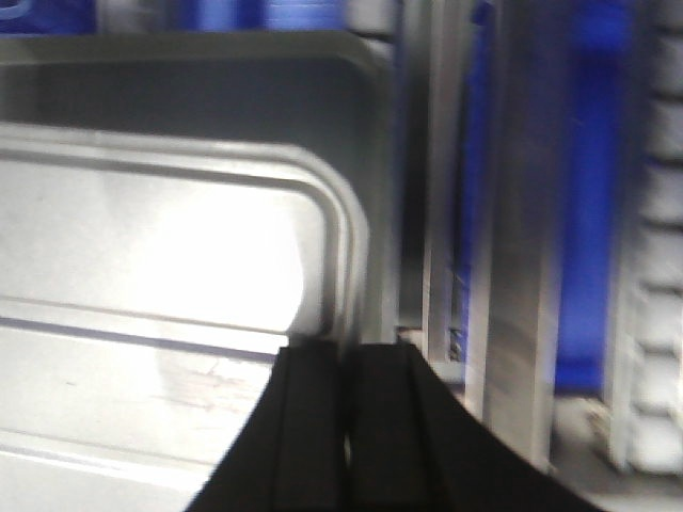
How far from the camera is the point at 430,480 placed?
75 millimetres

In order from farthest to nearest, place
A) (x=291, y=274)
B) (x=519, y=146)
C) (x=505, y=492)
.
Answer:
(x=519, y=146) > (x=291, y=274) > (x=505, y=492)

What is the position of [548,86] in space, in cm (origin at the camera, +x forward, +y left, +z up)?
(25.3, -9.9, 7.2)

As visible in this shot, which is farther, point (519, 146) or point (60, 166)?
point (519, 146)

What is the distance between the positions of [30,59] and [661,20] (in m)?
0.344

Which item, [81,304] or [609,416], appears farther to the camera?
[609,416]

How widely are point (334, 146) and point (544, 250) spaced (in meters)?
0.124

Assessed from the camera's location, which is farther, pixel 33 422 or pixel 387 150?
pixel 387 150

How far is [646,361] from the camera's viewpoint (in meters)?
0.277

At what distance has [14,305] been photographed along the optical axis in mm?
143

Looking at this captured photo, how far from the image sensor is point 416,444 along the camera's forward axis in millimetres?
83

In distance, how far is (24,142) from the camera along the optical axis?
13.2 centimetres

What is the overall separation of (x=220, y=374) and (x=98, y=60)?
24.9 centimetres

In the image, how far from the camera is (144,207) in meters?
0.132

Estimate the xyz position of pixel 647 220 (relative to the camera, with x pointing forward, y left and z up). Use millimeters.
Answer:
(272, -157, 9)

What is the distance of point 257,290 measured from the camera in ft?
0.429

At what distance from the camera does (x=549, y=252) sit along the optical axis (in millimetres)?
264

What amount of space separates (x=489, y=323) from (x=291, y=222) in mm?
180

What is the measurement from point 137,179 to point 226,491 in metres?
0.085

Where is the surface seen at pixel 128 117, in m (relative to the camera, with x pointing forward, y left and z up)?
(0.316, 0.127, 0.072)

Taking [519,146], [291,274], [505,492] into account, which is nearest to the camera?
[505,492]

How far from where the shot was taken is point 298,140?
11.72 inches

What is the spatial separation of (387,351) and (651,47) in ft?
0.780
